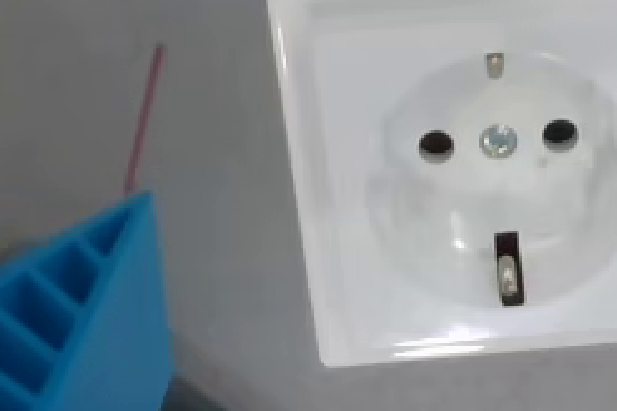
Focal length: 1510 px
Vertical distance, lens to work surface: 249 millimetres
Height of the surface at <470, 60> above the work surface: 47 millimetres
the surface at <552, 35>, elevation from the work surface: 48 millimetres
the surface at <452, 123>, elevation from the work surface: 36 millimetres
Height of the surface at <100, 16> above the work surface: 0 millimetres
